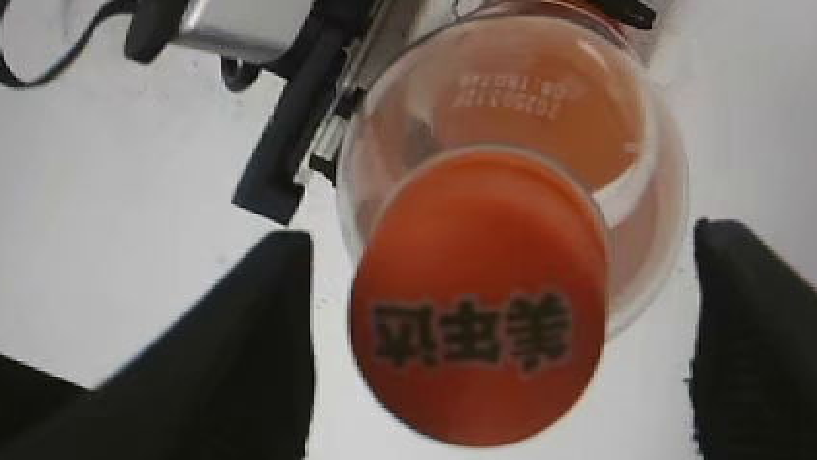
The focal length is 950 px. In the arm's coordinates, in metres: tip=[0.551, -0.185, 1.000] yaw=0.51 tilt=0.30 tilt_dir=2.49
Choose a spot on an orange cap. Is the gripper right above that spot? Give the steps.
Orange cap: at (476, 321)
Going straight down, the gripper lands at: (506, 302)
Gap right in the image ≈ -0.001 m
Gap up in the image ≈ 0.005 m (measured parallel to the ground, though from here the point appears below the landing spot)
Image right, in the arm's axes = (cos(yaw), sin(yaw)) = (cos(0.51), sin(0.51)) = (0.873, 0.488)
Image up, in the arm's axes = (-sin(yaw), cos(yaw)) = (-0.488, 0.873)
Move = gap right · image right + gap up · image up = -0.001 · (0.873, 0.488) + 0.005 · (-0.488, 0.873) = (-0.003, 0.004) m
Goal = tip + move = (0.551, -0.185) + (-0.003, 0.004) = (0.548, -0.181) m
Length of the move = √((-0.003)² + 0.004²) = 0.005 m
Lined up (within 0.02 m)? 0.005 < 0.02, so yes
